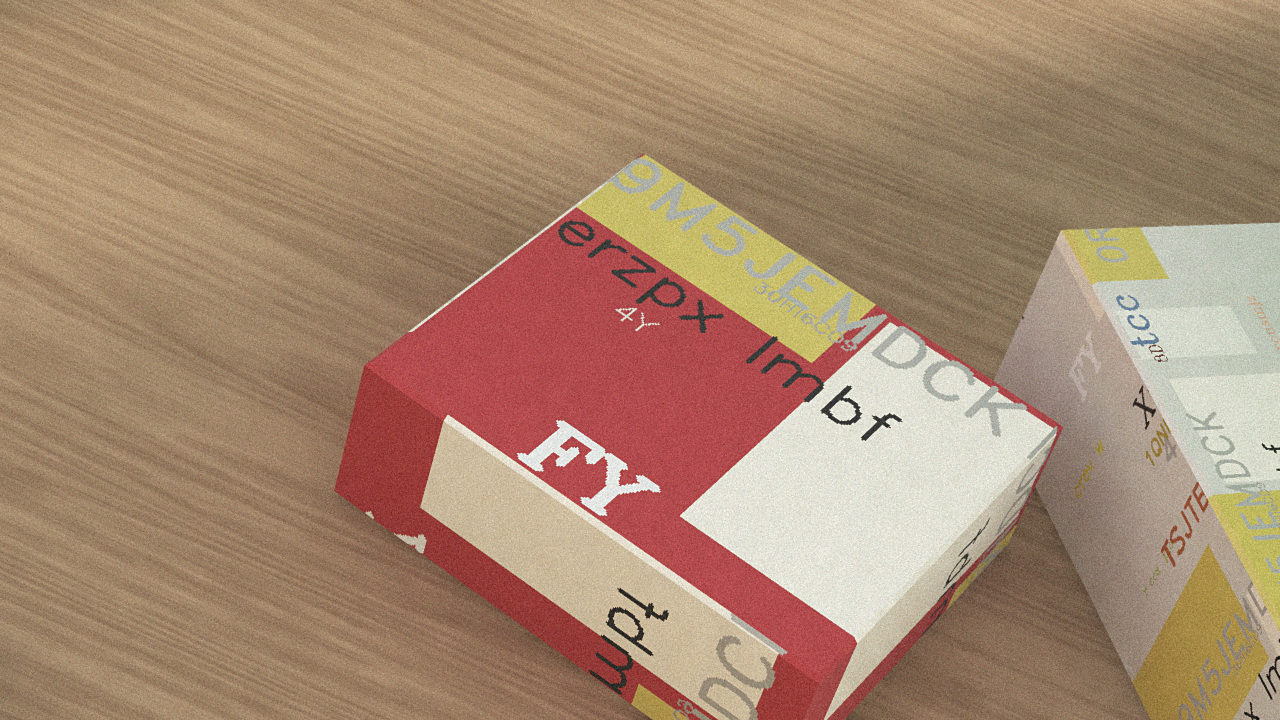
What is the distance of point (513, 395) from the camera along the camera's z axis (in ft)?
1.477

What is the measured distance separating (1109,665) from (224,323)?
0.505 feet

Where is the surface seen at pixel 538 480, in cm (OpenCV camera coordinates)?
(-1.5, 1.8, 43.9)

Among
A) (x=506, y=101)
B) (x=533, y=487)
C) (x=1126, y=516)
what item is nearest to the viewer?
(x=533, y=487)

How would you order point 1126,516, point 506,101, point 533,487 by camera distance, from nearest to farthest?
point 533,487 < point 1126,516 < point 506,101

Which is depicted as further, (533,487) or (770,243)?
(770,243)

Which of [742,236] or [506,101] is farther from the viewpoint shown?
[506,101]

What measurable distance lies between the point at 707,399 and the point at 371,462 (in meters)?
0.052

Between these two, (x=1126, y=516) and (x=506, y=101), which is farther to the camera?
(x=506, y=101)

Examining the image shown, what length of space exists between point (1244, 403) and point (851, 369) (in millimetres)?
62

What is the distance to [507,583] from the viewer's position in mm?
454

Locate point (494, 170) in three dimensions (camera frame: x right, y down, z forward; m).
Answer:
(-0.026, -0.034, 0.532)

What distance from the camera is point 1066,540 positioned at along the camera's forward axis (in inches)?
19.55

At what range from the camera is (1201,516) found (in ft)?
1.500

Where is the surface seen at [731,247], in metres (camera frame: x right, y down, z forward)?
(0.015, -0.018, 0.486)

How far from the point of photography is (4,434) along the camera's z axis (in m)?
0.461

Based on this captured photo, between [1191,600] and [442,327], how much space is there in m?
0.123

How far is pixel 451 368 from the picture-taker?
451 millimetres

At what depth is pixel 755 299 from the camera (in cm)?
47.9

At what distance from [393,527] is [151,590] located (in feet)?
0.130

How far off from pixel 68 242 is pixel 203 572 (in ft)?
0.240

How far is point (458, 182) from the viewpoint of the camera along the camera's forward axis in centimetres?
52.8

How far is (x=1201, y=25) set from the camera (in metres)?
0.617
